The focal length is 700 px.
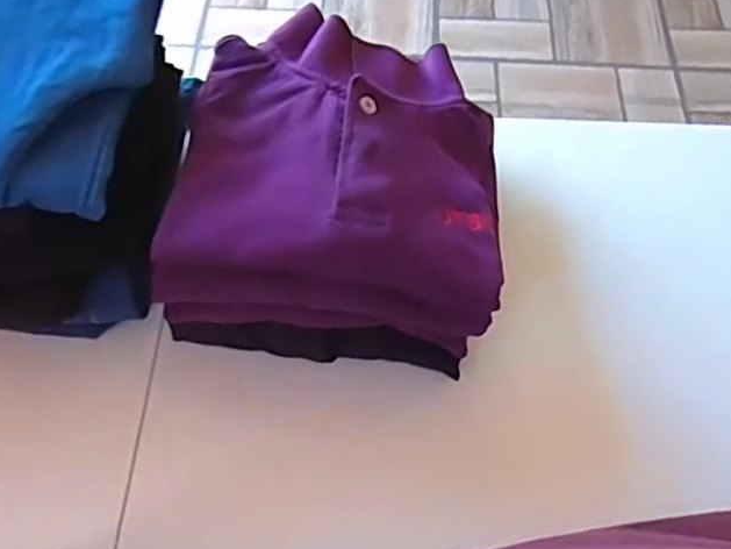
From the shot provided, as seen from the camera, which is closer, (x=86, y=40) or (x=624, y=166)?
(x=86, y=40)

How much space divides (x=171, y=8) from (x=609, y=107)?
3.757ft

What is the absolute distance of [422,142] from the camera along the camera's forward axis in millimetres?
502

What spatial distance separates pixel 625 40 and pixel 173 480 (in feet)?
5.41

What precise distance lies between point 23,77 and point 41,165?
6.0 cm

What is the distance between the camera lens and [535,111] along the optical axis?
5.531ft

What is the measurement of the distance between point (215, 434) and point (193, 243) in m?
0.24

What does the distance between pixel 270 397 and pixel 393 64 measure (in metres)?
0.30

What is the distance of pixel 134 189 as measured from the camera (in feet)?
1.78

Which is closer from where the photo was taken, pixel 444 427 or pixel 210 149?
pixel 210 149

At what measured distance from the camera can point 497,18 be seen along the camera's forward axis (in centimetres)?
184.6

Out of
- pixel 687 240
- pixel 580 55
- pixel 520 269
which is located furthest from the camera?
pixel 580 55

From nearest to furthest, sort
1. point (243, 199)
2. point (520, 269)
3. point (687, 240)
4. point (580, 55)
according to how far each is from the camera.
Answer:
1. point (243, 199)
2. point (520, 269)
3. point (687, 240)
4. point (580, 55)

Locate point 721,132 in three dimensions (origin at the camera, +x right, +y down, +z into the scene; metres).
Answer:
(0.334, -0.134, 0.659)

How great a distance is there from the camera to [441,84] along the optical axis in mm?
555

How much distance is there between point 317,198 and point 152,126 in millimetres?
199

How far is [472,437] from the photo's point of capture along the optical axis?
1.941 ft

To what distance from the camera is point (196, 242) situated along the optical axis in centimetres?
44.2

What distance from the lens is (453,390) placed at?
60.1 cm

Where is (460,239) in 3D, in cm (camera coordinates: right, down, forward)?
(6.3, -2.4, 46.8)

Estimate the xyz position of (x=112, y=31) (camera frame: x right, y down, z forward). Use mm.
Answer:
(-162, -155, 455)

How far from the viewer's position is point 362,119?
0.48 m
